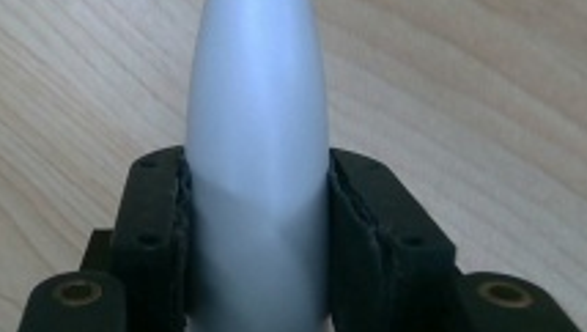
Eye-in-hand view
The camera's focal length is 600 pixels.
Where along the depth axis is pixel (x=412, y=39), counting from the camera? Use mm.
159 millimeters from the camera.

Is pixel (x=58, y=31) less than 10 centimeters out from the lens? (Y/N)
N

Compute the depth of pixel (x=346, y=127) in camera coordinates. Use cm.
About 15.5 centimeters.

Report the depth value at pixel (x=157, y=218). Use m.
I'd say 0.078 meters.

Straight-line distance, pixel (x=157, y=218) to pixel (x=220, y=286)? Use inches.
Around 0.7 inches, point to point.

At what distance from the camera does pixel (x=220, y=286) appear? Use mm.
Around 91 millimeters.

